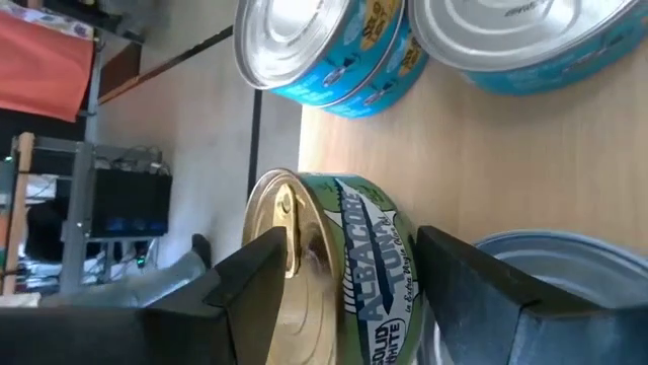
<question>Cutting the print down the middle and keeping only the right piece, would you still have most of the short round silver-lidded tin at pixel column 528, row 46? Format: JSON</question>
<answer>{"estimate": "yes"}</answer>
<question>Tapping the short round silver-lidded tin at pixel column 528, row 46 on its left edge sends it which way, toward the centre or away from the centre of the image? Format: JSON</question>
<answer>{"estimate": "away from the centre"}</answer>
